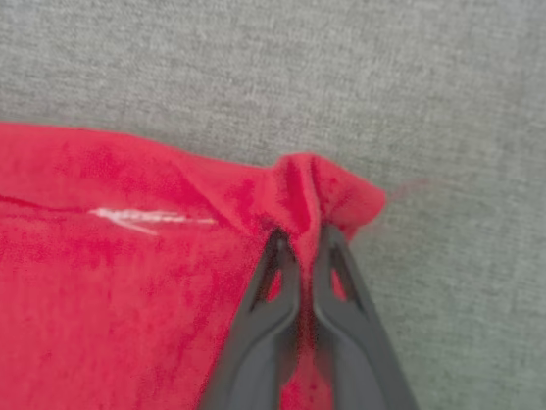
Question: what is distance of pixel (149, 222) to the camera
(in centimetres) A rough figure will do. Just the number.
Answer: 12

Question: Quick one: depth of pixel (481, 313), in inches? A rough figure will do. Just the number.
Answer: 5

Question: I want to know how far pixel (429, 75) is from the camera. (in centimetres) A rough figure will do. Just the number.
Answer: 13

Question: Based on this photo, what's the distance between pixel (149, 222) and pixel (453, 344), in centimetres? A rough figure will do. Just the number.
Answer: 8

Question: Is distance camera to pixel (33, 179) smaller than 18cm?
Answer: Yes

